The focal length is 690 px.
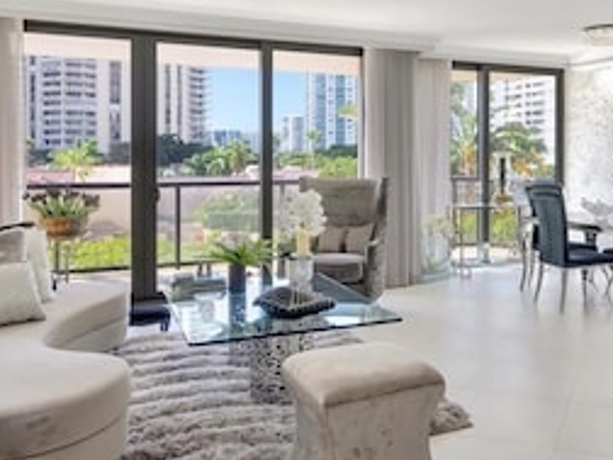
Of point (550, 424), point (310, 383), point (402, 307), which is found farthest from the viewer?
point (402, 307)

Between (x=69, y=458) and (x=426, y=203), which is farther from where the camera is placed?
(x=426, y=203)

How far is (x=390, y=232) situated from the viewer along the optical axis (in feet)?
22.9

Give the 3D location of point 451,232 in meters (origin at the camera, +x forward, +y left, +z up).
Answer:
(7.48, -1.62, -0.02)

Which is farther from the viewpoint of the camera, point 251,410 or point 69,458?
point 251,410

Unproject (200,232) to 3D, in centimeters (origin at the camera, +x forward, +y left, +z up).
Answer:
(653, 89, 1)

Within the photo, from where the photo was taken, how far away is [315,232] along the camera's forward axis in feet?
12.7

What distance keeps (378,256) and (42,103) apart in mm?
3006

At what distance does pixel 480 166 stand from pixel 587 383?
168 inches

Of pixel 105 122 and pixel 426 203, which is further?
pixel 426 203

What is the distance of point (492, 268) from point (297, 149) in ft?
8.57

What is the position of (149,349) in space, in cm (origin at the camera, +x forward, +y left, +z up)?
(483, 95, -73)

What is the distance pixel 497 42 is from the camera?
6.91 metres

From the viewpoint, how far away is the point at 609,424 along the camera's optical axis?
329cm

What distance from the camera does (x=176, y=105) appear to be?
6.33 m

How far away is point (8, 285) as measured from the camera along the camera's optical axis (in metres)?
3.91

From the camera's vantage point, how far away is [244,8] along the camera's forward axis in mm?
5709

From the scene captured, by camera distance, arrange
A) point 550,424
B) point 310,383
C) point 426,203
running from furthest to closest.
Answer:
point 426,203, point 550,424, point 310,383

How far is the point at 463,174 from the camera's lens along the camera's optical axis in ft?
25.5

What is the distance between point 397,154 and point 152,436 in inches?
166

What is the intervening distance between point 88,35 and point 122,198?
1390 millimetres

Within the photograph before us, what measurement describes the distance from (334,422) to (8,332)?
191 cm

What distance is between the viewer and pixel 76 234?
5761mm
